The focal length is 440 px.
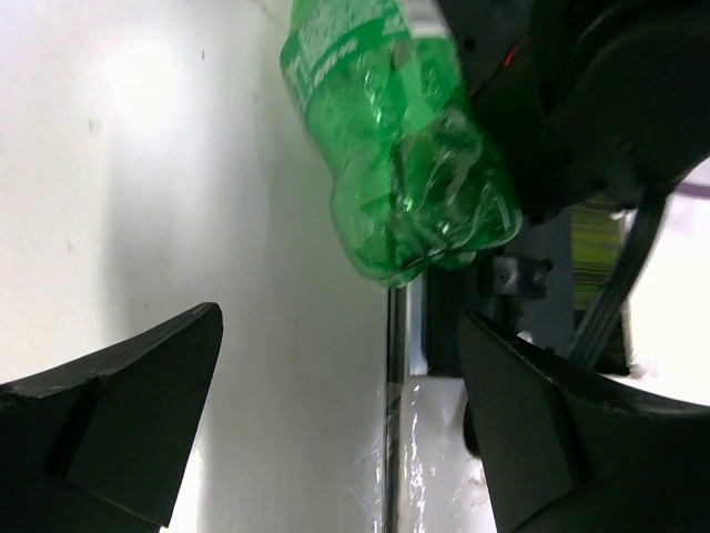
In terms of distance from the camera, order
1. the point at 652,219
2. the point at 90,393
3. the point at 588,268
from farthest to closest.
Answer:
the point at 588,268 > the point at 652,219 > the point at 90,393

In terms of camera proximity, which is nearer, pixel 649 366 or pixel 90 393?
pixel 90 393

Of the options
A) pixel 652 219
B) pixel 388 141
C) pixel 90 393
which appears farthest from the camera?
pixel 388 141

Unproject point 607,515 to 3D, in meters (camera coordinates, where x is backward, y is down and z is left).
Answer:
(-0.066, 0.038, -0.039)

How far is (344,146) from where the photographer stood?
0.148 meters

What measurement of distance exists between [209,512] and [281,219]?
4.49 inches

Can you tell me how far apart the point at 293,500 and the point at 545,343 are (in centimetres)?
12.5

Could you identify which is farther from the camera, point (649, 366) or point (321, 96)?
point (649, 366)

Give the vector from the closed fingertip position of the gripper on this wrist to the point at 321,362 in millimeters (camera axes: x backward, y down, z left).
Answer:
(-27, 21, 8)

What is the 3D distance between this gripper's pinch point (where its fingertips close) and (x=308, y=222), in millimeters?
51

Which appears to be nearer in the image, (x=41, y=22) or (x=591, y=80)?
(x=591, y=80)

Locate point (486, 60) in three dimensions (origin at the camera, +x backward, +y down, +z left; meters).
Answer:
(-0.194, -0.094, -0.059)

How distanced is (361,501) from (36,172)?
0.175 m

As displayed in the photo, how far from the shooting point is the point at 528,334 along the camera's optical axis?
19.0 cm

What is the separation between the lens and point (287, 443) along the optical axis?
0.556 ft

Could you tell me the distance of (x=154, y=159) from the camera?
0.167 metres

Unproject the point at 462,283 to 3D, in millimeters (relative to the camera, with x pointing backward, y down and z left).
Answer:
(-187, 6, -46)

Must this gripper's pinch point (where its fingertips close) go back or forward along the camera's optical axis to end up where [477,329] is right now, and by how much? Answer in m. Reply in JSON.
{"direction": "back", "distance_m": 0.022}

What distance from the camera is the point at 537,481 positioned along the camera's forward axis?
8.5cm

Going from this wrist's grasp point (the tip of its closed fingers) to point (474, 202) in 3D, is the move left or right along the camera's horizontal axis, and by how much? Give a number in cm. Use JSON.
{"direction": "right", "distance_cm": 4.4}

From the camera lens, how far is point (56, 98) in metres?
0.160

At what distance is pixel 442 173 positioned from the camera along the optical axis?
0.447ft

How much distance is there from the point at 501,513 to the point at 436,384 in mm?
78

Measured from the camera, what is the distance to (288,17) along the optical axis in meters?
0.189

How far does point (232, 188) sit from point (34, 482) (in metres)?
0.127

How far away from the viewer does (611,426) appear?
0.061 m

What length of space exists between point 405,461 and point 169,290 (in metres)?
0.116
